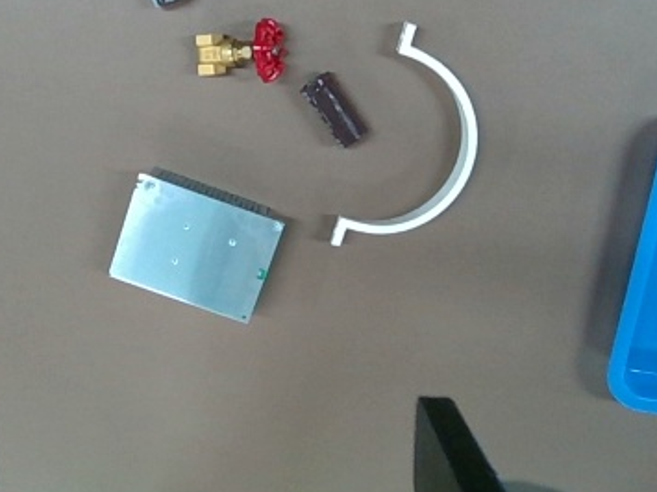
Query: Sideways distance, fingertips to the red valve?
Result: 26 mm right.
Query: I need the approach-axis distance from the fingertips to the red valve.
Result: 423 mm.
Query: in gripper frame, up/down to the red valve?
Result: 117 mm up.
